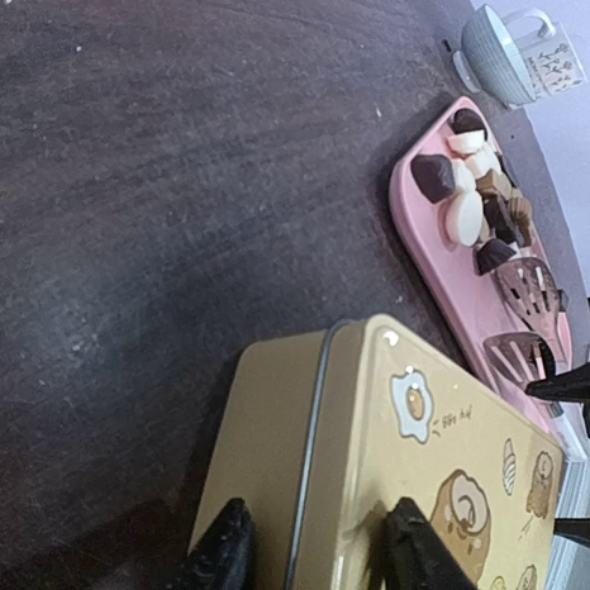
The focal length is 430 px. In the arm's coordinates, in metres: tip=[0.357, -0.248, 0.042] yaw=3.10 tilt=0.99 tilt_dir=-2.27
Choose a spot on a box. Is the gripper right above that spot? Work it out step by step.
Box: pixel (351, 418)
Spot straight below the gripper: (227, 495)
Gap right in the picture ≈ -0.003 m
Gap up in the picture ≈ 0.025 m
Picture right, in the arm's axes = (cos(yaw), sin(yaw)) = (cos(3.10), sin(3.10)) = (-0.999, 0.042)
Picture up, in the arm's axes = (-sin(yaw), cos(yaw)) = (-0.042, -0.999)
Move = gap right × picture right + gap up × picture up = -0.003 × (-0.999, 0.042) + 0.025 × (-0.042, -0.999) = (0.002, -0.025) m
New position = tip + move = (0.357, -0.248) + (0.002, -0.025) = (0.359, -0.273) m
Length of the move = √(0.002² + (-0.025)²) = 0.025 m
Lined up (within 0.02 m)? 0.025 ≥ 0.02, so no
